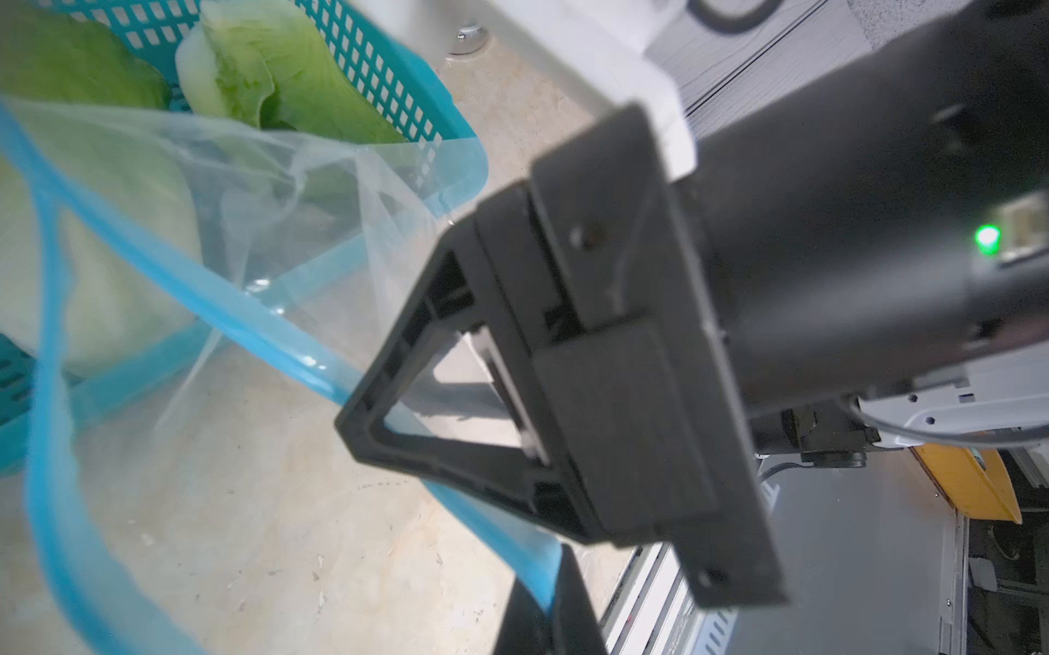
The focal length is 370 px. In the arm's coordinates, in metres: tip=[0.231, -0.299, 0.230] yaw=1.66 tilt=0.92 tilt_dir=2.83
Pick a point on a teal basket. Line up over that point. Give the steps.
Teal basket: pixel (399, 83)
Spot straight below the gripper: (410, 514)
Error right in the picture ~ -0.051 m
Error up in the picture ~ 0.257 m
Picture right, in the arm's axes = (cos(yaw), sin(yaw)) = (cos(1.66), sin(1.66)) = (-0.089, 0.996)
Picture up, in the arm's axes = (-sin(yaw), cos(yaw)) = (-0.996, -0.089)
Move = error right * picture right + error up * picture up = -0.051 * (-0.089, 0.996) + 0.257 * (-0.996, -0.089) = (-0.251, -0.074) m
New position = tip + move = (0.231, -0.299) + (-0.251, -0.074) = (-0.020, -0.373) m
Distance to move = sqrt((-0.251)**2 + (-0.074)**2) = 0.262 m
Lined up before moving (within 0.02 m)? 0.262 >= 0.02, so no
